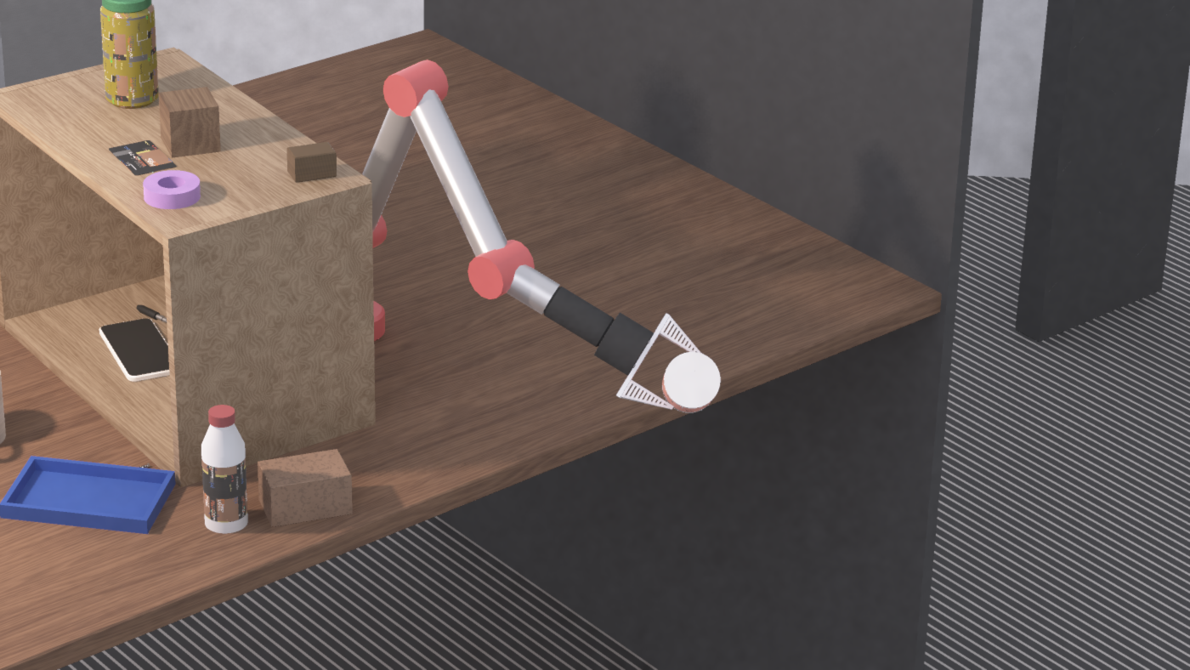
distance from camera to the spot at pixel column 223, row 414 - 345 cm
the box at column 304, row 487 distance from lens - 351 cm
the bottle at column 223, row 473 distance from viewpoint - 346 cm
the block at column 311, row 161 to the box at column 304, row 487 dist - 39 cm
the block at column 311, row 161 range from camera - 357 cm
real distance the spot at pixel column 100, row 299 to the spot at pixel column 682, row 238 - 81 cm
range to the spot at pixel column 146, row 515 - 350 cm
